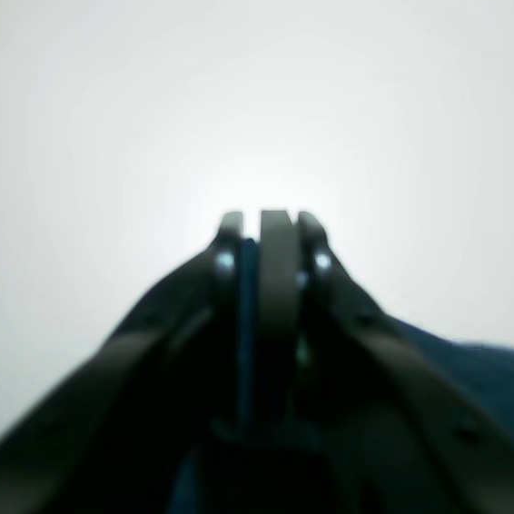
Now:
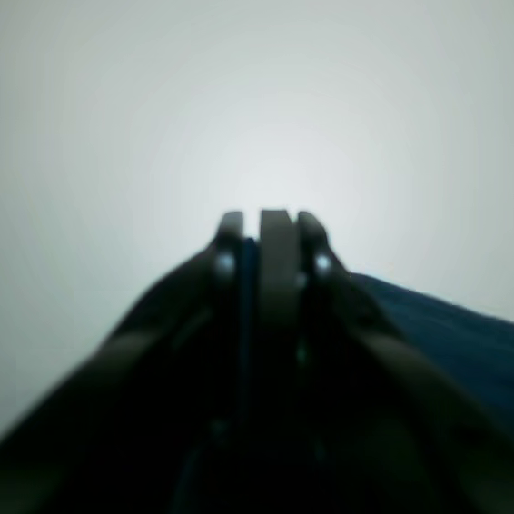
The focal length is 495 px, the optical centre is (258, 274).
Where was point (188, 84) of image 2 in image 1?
[145, 154]
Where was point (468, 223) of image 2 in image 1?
[408, 287]
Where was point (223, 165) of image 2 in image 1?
[177, 234]
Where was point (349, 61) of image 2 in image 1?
[297, 131]
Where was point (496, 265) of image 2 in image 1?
[434, 327]
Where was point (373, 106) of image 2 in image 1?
[320, 175]
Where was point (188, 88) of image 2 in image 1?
[145, 159]
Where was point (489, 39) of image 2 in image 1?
[428, 109]
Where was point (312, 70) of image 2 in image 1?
[263, 140]
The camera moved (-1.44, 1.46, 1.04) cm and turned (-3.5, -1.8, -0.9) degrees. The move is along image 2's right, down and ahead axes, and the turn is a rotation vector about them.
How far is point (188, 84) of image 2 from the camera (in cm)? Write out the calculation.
Same point in image 1: (145, 154)
Lens distortion: small
With the camera's turn undone = (145, 154) rotated by (3.5, 1.8, 0.9) degrees = (162, 121)
Disparity in y = 121 - 84 = 37 px
Pixels from centre = 121 - 274 = -153 px
Depth = (focal length · move down - pixels from centre · move ahead) / disparity = (495 · 1.46 - (-153) · 1.04) / 37 = (722.7 - (-159.12)) / 37 = 881.82 / 37 = 23.8 cm
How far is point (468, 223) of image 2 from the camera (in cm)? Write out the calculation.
Same point in image 1: (408, 287)
Lens distortion: small
With the camera's turn undone = (408, 287) rotated by (3.5, 1.8, 0.9) degrees = (425, 259)
Disparity in x = 425 - 468 = -43 px
Pixels from centre = 425 - 258 = 167 px
Depth = (focal length · move right - pixels from centre · move ahead) / disparity = (495 · (-1.44) - 167 · 1.04) / (-43) = (-712.8 - 173.68) / (-43) = -886.48 / (-43) = 20.6 cm
